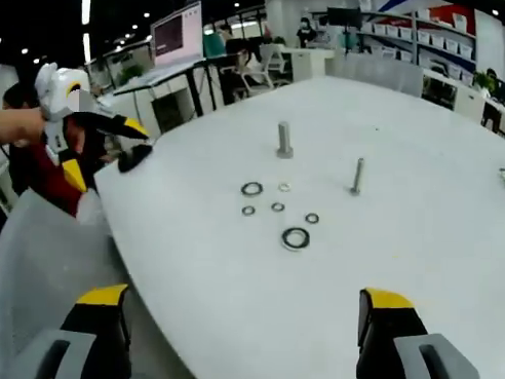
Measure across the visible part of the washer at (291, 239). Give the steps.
Physical size: about 3.3 cm
Endpoints: (281, 239), (309, 239)
Apparent size = 309 - 281 = 28 px
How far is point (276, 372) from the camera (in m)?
0.140
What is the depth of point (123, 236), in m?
0.290
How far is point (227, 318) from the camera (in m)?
0.187
